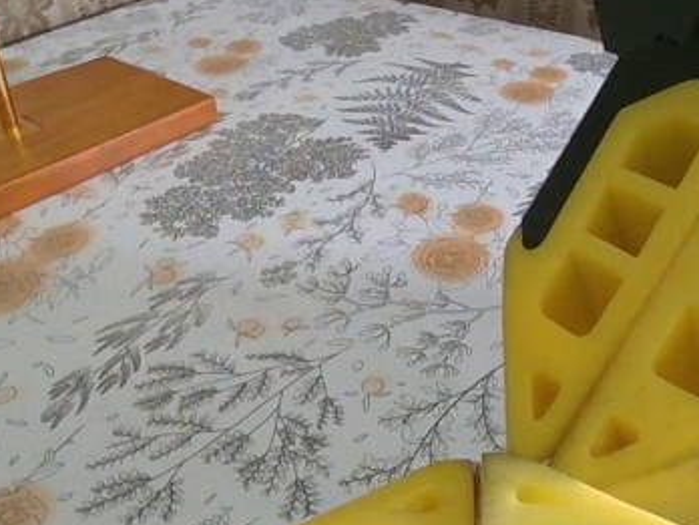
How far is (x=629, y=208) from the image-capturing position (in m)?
0.106

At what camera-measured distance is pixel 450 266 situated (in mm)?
396

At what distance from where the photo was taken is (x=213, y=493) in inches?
11.59

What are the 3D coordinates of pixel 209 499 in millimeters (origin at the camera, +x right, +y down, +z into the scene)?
(-48, 84, 293)

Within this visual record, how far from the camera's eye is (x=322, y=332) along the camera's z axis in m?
0.360

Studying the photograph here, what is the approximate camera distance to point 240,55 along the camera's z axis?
2.090 feet

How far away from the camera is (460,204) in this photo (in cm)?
44.2

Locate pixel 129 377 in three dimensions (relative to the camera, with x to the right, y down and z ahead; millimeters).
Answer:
(-90, 47, 346)

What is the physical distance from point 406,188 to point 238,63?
0.231 m

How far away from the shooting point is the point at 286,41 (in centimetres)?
66.1

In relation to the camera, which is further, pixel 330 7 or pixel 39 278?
pixel 330 7

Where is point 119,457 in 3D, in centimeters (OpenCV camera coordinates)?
(-8.4, 7.2, 31.1)

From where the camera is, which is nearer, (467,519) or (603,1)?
(467,519)

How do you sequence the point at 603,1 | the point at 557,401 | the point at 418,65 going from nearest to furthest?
the point at 557,401
the point at 603,1
the point at 418,65

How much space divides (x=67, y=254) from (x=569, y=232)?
35.8 centimetres

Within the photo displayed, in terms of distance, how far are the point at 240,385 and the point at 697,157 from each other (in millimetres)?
263

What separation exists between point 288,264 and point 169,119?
0.533ft

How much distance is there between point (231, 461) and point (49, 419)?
0.257ft

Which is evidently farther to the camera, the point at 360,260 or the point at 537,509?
the point at 360,260

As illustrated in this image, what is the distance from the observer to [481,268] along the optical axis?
15.47 inches

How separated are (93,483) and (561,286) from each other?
0.240m

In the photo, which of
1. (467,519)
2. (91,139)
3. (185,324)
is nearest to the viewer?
(467,519)

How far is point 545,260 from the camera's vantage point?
110 mm
